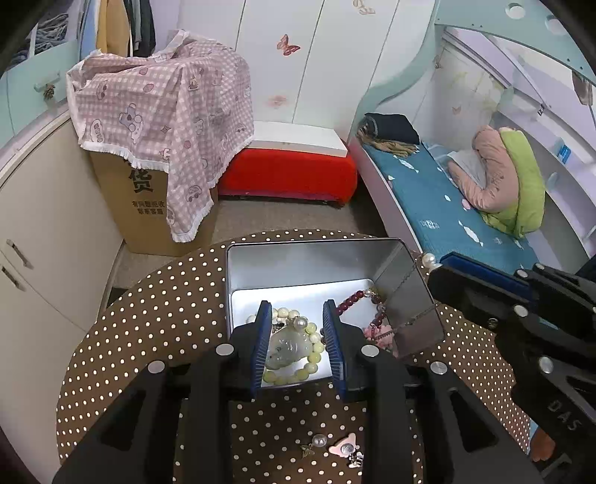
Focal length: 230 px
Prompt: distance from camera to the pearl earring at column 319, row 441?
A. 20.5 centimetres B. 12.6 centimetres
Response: B. 12.6 centimetres

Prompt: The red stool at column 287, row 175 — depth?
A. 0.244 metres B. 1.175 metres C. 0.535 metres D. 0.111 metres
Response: B. 1.175 metres

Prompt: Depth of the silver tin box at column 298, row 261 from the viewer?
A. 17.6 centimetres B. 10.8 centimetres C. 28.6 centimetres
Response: A. 17.6 centimetres

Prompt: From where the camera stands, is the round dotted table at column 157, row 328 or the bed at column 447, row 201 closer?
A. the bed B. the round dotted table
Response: B. the round dotted table

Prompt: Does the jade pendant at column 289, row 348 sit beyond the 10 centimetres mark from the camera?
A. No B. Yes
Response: B. Yes

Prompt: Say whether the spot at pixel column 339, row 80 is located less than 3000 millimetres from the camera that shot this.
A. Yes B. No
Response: A. Yes

